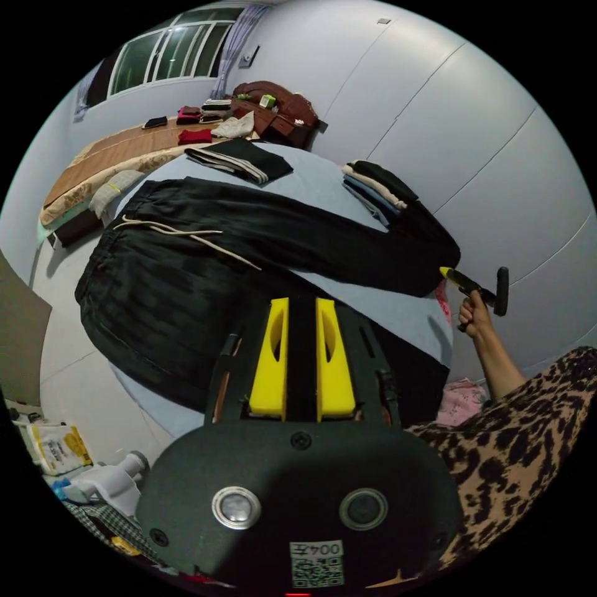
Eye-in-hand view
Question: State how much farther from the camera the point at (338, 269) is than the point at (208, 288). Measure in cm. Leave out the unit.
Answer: 14.8

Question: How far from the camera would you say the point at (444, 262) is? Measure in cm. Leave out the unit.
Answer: 58.7

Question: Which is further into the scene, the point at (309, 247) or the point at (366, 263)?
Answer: point at (366, 263)

